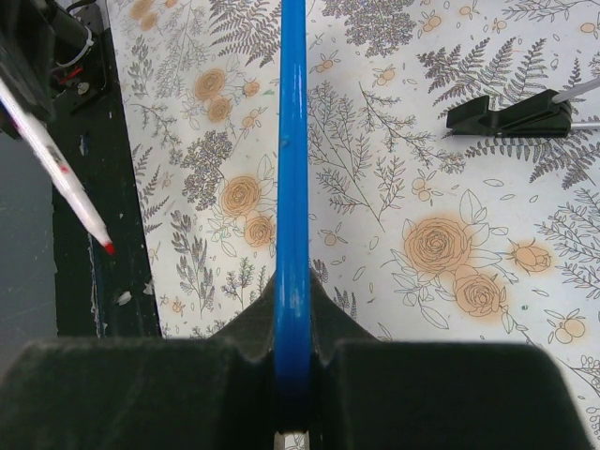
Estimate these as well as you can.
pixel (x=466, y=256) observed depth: 9.5 inches
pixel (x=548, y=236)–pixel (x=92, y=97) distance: 20.2 inches
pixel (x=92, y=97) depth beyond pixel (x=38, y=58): 10.4 inches
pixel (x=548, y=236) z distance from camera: 8.9 inches
